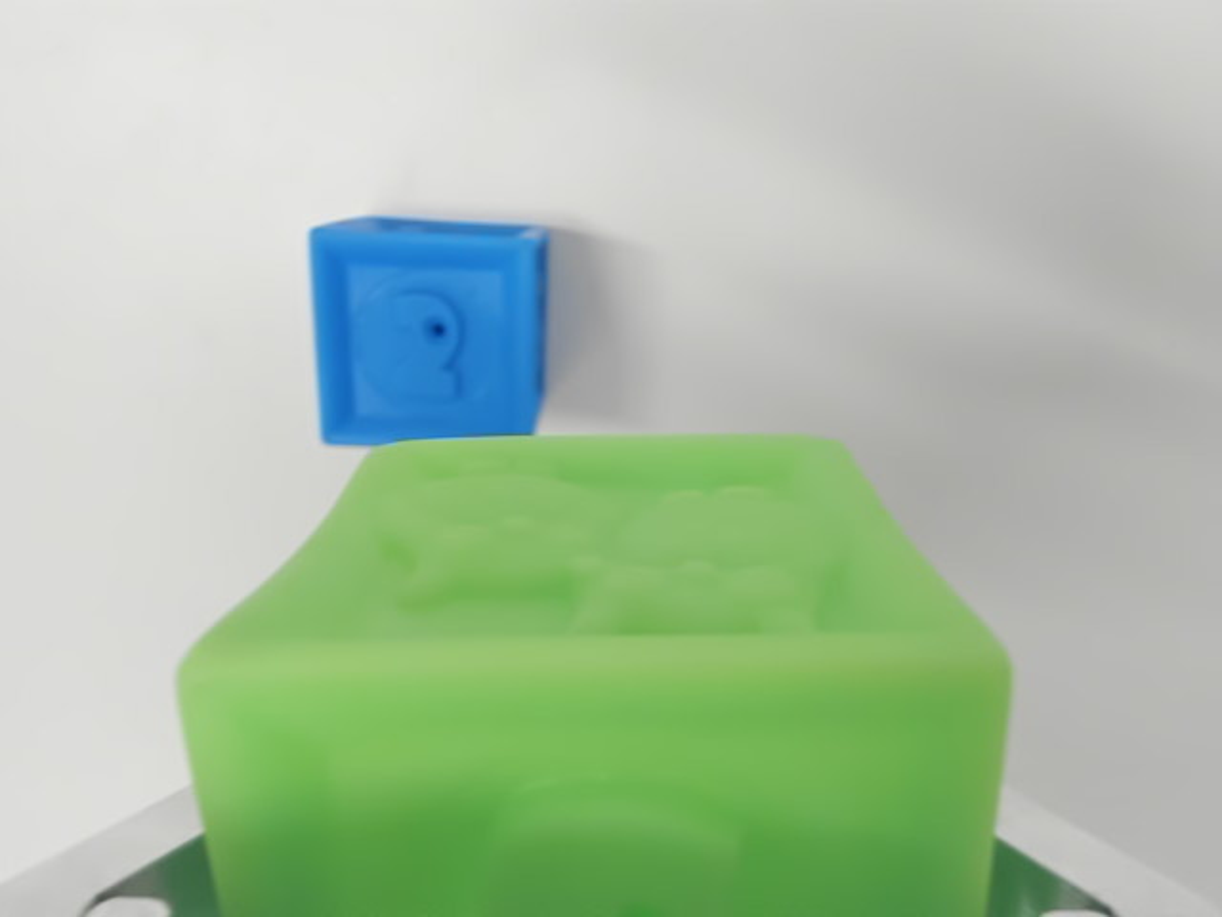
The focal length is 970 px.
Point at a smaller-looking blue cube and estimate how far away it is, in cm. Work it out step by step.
Pixel: (430, 310)
Edges: (316, 331), (543, 331)
Apparent size = 543 - 316 = 227 px
Actual size ~ 5.6 cm
Depth = focal length * actual size / apparent size = 970 * 5.6 / 227 = 23.9 cm
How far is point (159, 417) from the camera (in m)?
0.301
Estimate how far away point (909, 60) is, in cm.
27.1
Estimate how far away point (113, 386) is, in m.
0.298
